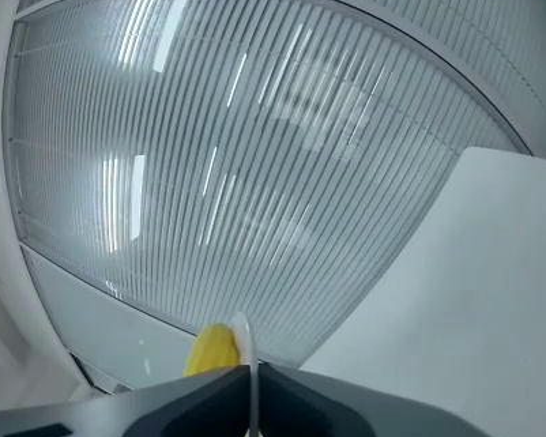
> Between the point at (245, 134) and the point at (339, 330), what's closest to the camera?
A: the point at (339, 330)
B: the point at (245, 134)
B: the point at (245, 134)
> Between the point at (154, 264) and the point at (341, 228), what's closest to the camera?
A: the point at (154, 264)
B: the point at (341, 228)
B: the point at (341, 228)
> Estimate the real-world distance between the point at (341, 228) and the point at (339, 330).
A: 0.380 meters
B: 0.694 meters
A: 0.380 meters
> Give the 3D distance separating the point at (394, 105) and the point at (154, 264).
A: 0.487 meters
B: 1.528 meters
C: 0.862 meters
C: 0.862 meters
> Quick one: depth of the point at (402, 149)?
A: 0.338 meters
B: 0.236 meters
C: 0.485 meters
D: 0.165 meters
C: 0.485 meters
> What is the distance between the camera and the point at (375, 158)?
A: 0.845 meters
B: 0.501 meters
B: 0.501 meters
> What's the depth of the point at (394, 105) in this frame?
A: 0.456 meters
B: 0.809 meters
A: 0.456 meters
